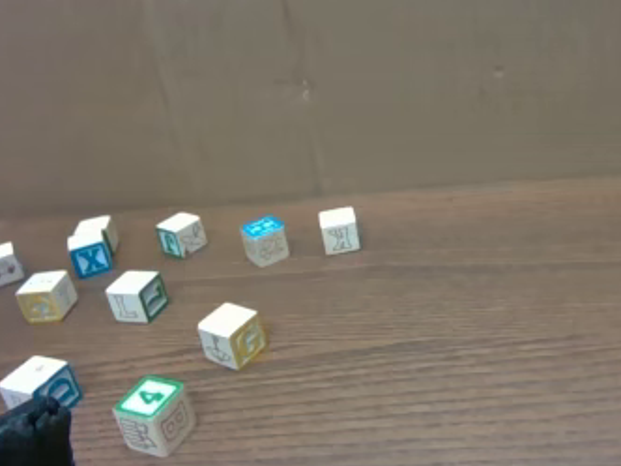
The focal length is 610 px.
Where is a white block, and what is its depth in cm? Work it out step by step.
Location: (232, 334)
Edge pixels: (206, 356), (257, 314)
Apparent size = √((257 − 206)² + (356 − 314)²) = 66 px
Actual size ≈ 4.6 cm
Depth = focal length × actual size / apparent size = 610 × 4.6 / 66 = 42.5 cm
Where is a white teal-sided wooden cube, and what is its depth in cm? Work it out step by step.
Location: (154, 410)
Edge pixels: (127, 445), (184, 388)
Apparent size = √((184 − 127)² + (445 − 388)²) = 81 px
Actual size ≈ 4.6 cm
Depth = focal length × actual size / apparent size = 610 × 4.6 / 81 = 34.6 cm
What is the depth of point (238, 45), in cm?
59.8
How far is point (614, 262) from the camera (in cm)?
46.8
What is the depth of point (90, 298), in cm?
51.7
